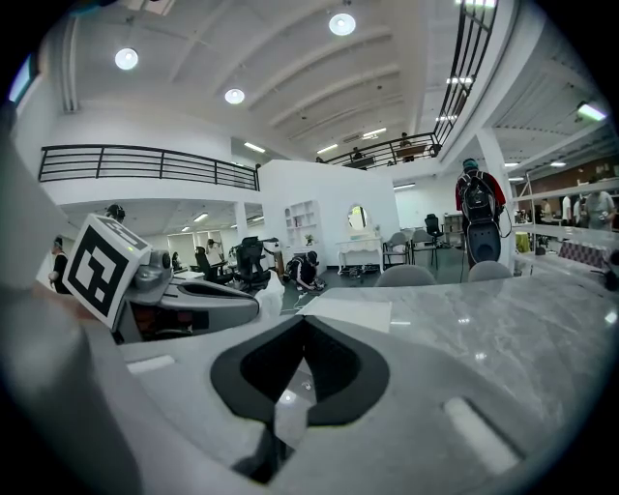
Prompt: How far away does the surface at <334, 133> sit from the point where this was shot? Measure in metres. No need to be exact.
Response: 6.28 m

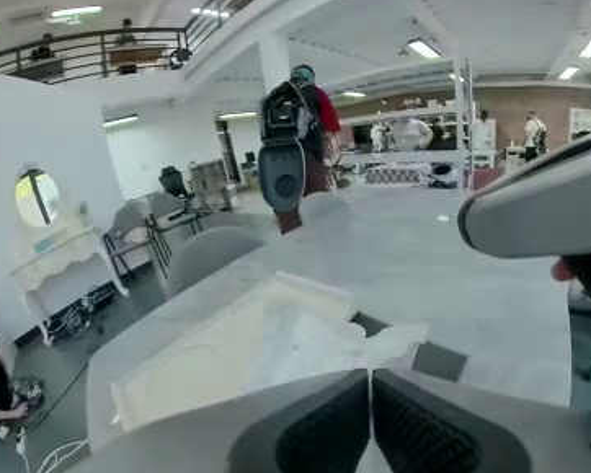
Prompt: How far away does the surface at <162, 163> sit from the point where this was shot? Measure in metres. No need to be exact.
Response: 5.17 m

